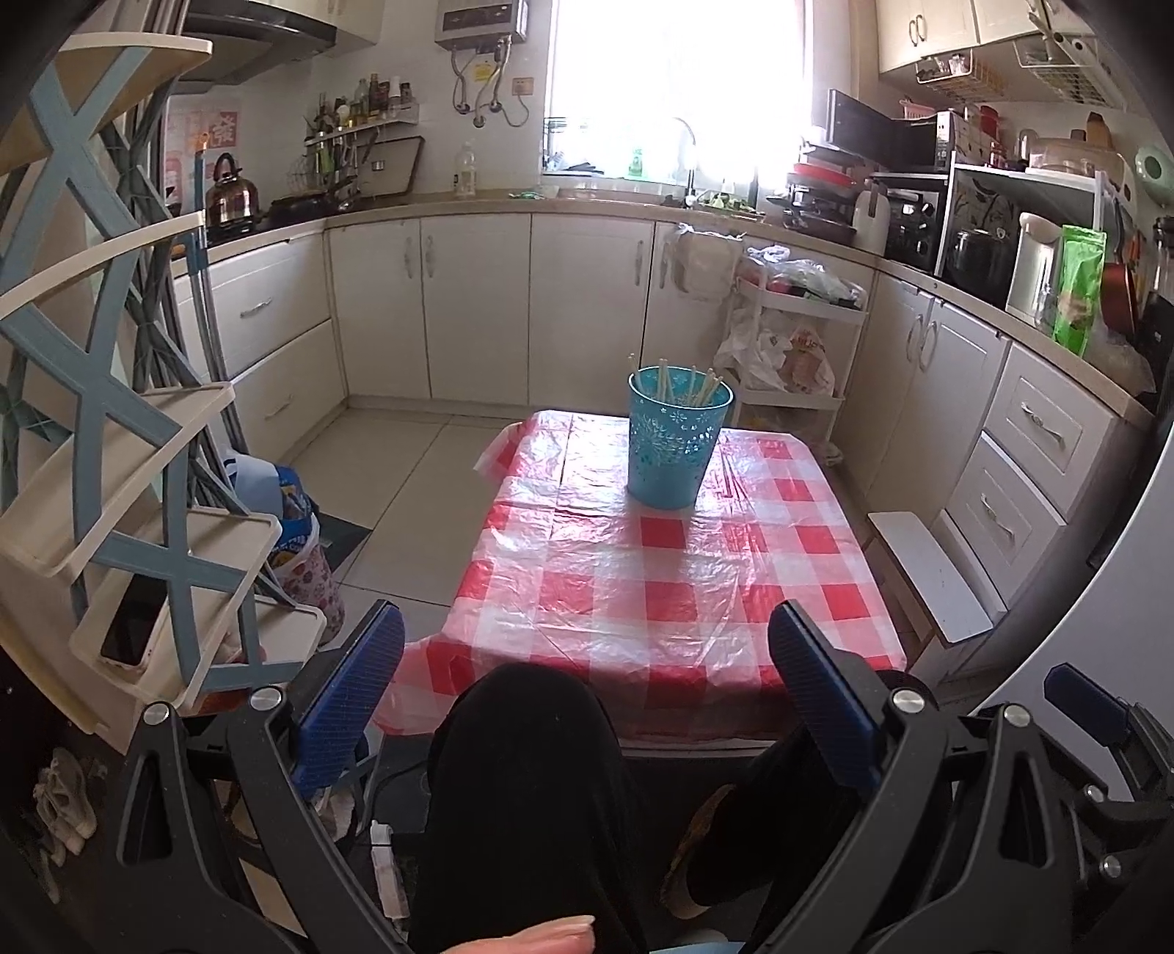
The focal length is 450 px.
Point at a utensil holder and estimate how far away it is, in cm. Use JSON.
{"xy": [679, 441], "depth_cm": 53.7}
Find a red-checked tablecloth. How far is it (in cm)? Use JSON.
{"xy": [661, 580], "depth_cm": 49.7}
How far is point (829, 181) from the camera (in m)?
1.17
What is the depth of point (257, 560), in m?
0.37
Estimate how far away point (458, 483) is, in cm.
133.0
